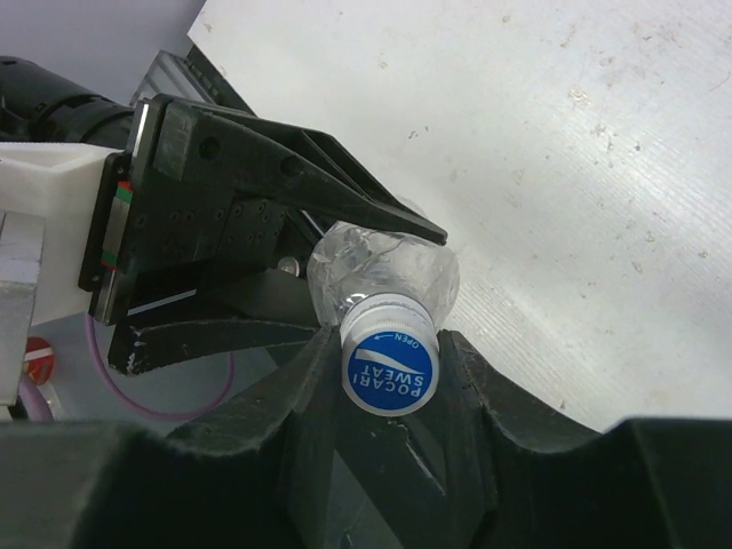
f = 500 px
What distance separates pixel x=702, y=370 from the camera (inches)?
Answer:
I'd say 13.5 in.
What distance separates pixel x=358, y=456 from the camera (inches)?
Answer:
I'd say 19.3 in.
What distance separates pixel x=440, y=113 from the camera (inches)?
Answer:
I'd say 18.2 in.
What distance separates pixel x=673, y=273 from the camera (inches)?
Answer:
I'd say 13.9 in.
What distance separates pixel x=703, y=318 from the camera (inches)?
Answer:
I'd say 13.5 in.
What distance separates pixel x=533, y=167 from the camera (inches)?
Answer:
I'd say 16.3 in.
